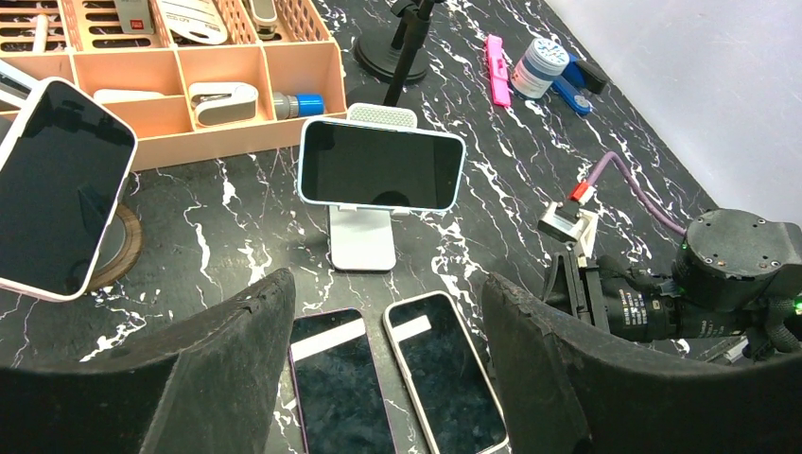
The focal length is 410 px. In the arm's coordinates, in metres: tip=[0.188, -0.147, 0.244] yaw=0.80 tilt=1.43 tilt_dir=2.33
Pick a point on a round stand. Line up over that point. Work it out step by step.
Round stand: at (123, 248)
Going straight down, the gripper lands at: (310, 391)
Offset right in the image ≈ -0.172 m
Offset up in the image ≈ 0.107 m
Image right, in the arm's axes = (cos(yaw), sin(yaw)) = (cos(0.80), sin(0.80)) = (0.697, 0.717)
Image up, in the arm's axes = (-sin(yaw), cos(yaw)) = (-0.717, 0.697)
Move = offset right * image right + offset up * image up = -0.172 * (0.697, 0.717) + 0.107 * (-0.717, 0.697) = (-0.197, -0.049) m
New position = tip + move = (0.188, -0.147) + (-0.197, -0.049) = (-0.009, -0.196) m
Distance to move = sqrt((-0.197)^2 + (-0.049)^2) = 0.203 m
Lined up before moving (within 0.02 m)? 0.203 >= 0.02, so no
